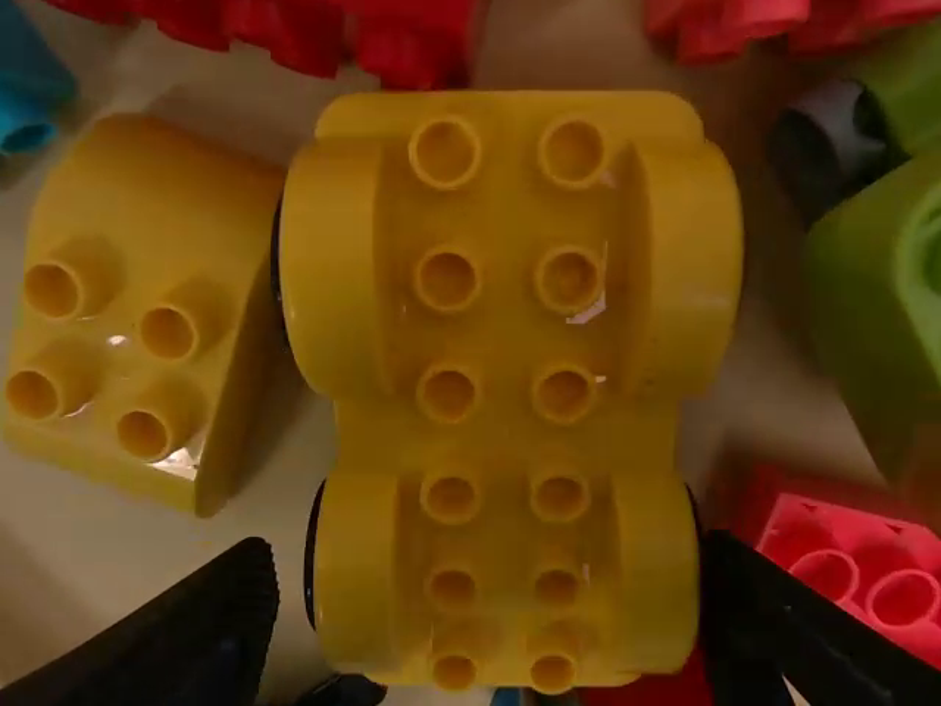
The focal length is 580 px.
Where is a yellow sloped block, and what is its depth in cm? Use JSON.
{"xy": [125, 315], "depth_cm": 8.2}
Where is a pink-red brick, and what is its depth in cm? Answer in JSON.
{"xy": [860, 565], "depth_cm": 10.3}
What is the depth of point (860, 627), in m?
0.062
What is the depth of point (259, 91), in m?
0.093
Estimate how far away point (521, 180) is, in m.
0.075
